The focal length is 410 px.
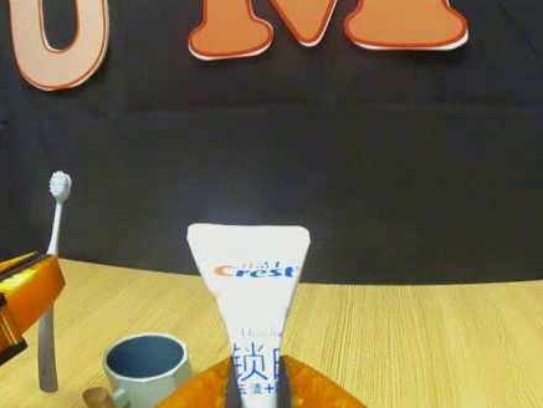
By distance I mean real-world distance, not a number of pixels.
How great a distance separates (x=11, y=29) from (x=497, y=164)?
849mm

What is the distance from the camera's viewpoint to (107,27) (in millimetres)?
509

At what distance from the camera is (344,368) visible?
0.409 m

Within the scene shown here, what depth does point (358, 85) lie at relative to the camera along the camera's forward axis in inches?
17.85

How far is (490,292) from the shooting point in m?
0.492

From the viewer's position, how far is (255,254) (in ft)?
0.541

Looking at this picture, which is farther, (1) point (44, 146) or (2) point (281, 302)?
(1) point (44, 146)

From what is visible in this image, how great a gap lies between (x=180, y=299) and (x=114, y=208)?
0.215 m

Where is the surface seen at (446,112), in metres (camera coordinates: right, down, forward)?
(0.214, -0.123, 0.436)

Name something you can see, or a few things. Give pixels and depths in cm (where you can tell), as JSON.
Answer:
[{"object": "toothbrush", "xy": [47, 358]}, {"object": "light wooden desk", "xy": [471, 378], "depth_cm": 34.9}, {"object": "flat white toothpaste tube", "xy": [249, 297], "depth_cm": 15.2}]

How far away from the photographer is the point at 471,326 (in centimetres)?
43.5

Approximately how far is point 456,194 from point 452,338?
20.8 centimetres

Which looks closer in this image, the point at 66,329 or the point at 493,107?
the point at 493,107

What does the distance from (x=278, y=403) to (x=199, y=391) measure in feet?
0.089

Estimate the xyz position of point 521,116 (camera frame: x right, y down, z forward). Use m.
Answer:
(0.310, -0.118, 0.406)

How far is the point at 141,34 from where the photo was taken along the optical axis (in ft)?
1.642

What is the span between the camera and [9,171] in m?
0.690

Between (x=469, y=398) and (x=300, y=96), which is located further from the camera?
(x=300, y=96)
